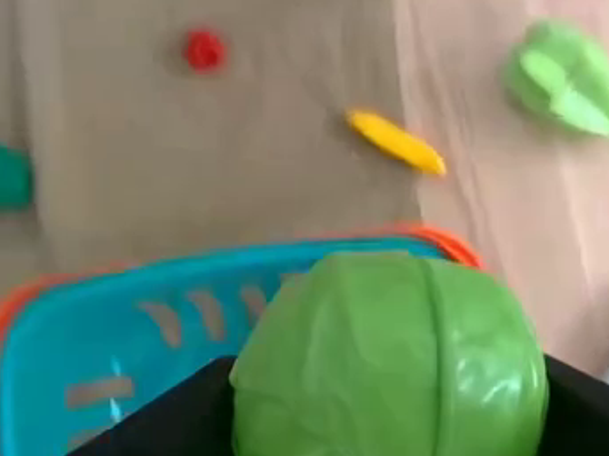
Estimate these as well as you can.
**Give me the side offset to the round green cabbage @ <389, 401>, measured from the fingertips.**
left by 0.003 meters

